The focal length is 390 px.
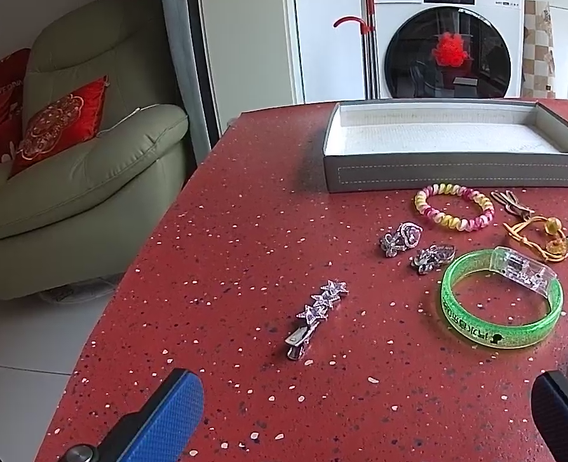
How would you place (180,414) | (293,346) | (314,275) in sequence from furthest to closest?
(314,275)
(293,346)
(180,414)

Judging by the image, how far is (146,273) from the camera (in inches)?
12.05

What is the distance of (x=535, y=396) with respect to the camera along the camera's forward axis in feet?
0.289

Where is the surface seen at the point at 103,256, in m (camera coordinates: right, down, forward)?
(-0.544, 0.064, 1.081)

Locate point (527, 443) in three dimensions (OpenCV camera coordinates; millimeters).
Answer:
(103, 94, 128)

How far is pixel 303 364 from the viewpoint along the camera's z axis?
0.658 ft

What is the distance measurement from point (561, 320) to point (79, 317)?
1300 mm

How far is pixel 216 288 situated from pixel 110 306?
0.283ft

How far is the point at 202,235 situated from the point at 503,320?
0.252m

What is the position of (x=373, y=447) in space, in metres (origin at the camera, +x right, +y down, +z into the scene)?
(0.036, 0.095, 0.150)

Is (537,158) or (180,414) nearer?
(180,414)

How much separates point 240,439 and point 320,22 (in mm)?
1435

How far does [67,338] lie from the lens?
108.0cm

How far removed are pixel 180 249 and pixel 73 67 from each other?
1.559 meters

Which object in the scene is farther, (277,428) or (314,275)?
(314,275)

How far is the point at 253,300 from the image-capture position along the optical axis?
0.838ft

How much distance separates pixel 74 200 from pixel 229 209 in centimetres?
82.1

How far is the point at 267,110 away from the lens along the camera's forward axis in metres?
0.677

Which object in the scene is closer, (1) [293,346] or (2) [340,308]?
(1) [293,346]

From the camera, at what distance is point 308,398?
0.182m

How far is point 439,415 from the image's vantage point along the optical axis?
0.155m

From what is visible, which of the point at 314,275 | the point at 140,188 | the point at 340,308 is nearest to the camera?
the point at 340,308

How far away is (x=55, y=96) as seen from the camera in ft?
4.616
